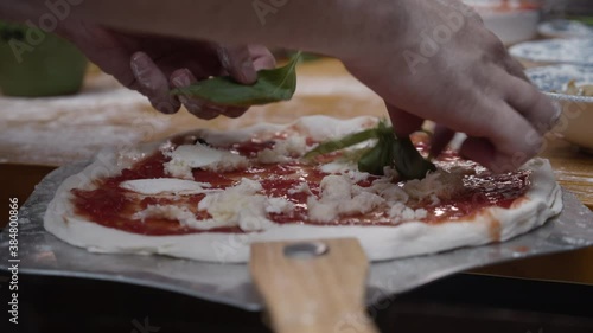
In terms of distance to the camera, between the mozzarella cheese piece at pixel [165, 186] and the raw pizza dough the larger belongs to the mozzarella cheese piece.
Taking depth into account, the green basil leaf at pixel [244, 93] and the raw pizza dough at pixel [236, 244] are 14.0 cm apart.
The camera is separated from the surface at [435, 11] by 67.0 cm.
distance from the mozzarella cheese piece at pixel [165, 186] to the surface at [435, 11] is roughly 20.2 cm
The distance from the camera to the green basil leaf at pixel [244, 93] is 73.5 cm.
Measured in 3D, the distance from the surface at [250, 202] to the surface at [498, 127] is 15.1 cm.
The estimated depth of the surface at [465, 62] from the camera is 66.8 cm.
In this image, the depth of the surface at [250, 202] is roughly 66.4 cm.
